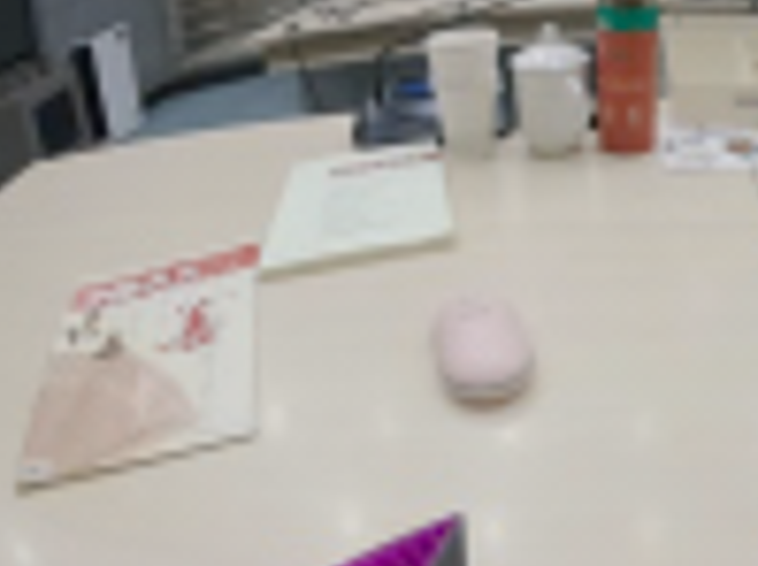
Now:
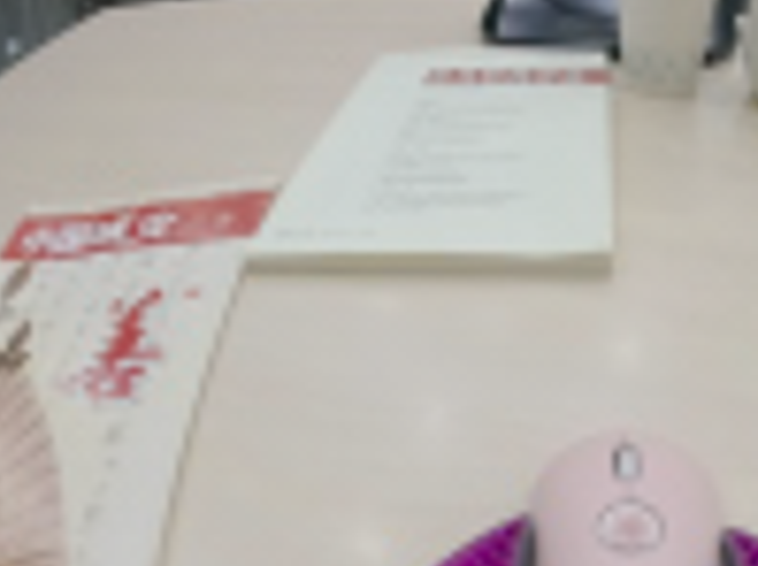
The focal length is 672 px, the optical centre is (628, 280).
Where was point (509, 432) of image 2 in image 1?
[418, 309]
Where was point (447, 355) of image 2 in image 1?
[382, 290]
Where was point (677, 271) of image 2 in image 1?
[490, 238]
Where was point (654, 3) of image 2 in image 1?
[460, 106]
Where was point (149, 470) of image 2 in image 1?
[236, 364]
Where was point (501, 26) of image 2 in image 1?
[366, 136]
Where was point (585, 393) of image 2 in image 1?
[452, 290]
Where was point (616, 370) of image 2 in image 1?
[465, 279]
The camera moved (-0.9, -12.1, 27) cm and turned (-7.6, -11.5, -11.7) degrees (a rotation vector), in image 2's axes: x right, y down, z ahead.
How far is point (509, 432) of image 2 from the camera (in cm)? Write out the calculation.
In image 1: (418, 309)
Lens distortion: small
Corrected for the turn = (418, 309) rotated by (7.6, 11.5, 11.7) degrees = (565, 192)
Shift in y = 192 - 432 = -240 px
Pixels from centre = 192 - 280 = -88 px
Depth = (focal length × move down - pixels from centre × move ahead) / shift = (672 × (-12.1) - (-88) × 27) / (-240) = (-8131.2 - (-2376)) / (-240) = -5755.2 / (-240) = 24.0 cm
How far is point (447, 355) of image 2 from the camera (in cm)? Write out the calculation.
In image 1: (382, 290)
Lens distortion: too large to triangulate
Estimated depth ≈ 26.3 cm
